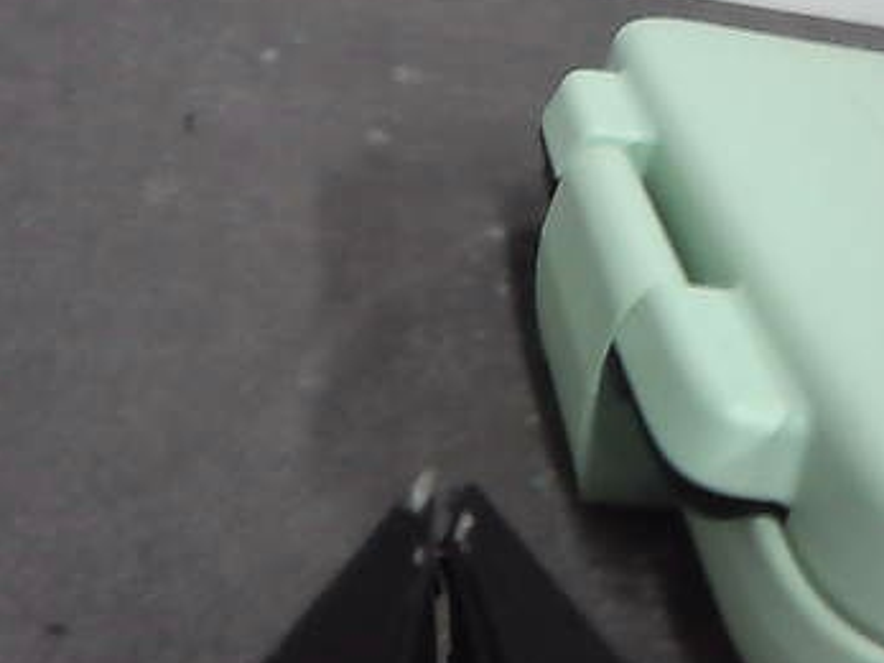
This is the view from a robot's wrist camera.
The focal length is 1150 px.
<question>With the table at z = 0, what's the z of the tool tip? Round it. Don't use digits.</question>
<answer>Thirteen centimetres.</answer>
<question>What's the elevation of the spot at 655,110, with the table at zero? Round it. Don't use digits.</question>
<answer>Eight centimetres.</answer>
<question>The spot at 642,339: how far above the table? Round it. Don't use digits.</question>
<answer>Seven centimetres.</answer>
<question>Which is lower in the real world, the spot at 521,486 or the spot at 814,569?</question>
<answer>The spot at 521,486.</answer>
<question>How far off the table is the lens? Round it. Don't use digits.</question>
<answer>Twenty-one centimetres.</answer>
